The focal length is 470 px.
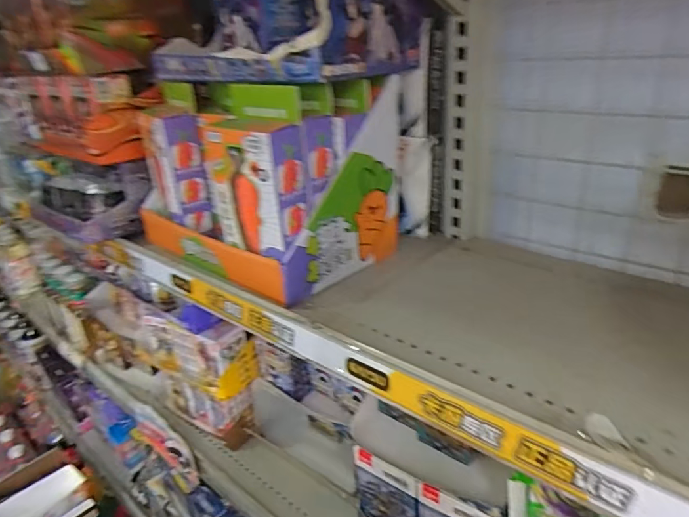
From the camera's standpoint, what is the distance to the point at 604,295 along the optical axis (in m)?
0.469

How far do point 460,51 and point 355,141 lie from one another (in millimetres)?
164

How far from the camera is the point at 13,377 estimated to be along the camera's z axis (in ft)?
5.577

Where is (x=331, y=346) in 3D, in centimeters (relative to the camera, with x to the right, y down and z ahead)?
(-1.2, 7.8, 41.9)

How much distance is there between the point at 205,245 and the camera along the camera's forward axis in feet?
1.800

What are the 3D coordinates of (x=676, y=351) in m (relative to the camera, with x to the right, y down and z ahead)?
(0.272, 0.076, 0.388)

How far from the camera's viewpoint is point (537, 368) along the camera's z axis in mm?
379

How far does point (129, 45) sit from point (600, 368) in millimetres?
644

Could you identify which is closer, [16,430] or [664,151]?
[664,151]

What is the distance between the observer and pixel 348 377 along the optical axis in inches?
16.38

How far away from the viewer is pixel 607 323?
0.427 meters

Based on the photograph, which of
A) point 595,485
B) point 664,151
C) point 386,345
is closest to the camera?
point 595,485

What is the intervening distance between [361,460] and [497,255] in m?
0.315

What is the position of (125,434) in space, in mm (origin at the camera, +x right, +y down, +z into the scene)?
(-517, 416, 1119)

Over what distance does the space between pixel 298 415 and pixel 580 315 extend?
21.66 inches

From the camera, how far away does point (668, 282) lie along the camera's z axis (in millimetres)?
493

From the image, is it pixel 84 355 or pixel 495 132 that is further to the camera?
pixel 84 355

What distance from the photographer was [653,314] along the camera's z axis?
44.0 cm

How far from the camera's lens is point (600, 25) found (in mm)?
467

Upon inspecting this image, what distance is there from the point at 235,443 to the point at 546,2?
2.545ft

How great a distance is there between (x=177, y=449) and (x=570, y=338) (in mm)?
708

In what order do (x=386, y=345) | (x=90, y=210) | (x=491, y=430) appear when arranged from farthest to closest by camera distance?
1. (x=90, y=210)
2. (x=386, y=345)
3. (x=491, y=430)

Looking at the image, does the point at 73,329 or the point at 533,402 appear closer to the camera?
the point at 533,402
